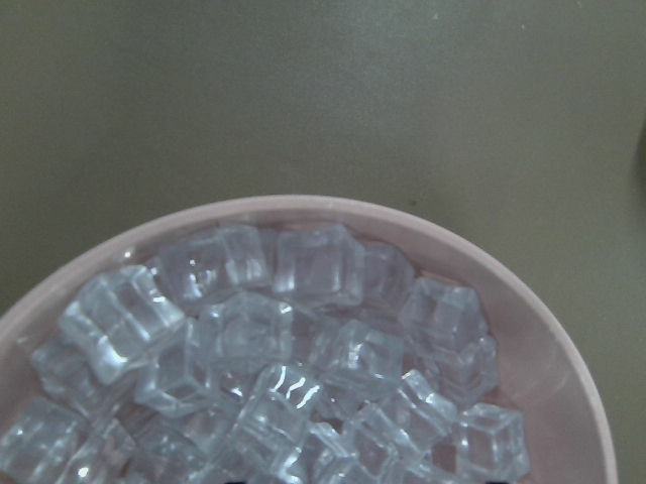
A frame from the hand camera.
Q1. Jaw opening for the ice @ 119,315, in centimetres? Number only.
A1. 2.8

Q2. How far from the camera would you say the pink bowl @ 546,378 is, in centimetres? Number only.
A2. 18.3

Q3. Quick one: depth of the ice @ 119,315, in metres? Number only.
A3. 0.142

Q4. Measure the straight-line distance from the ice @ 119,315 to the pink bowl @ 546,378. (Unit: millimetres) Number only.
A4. 158

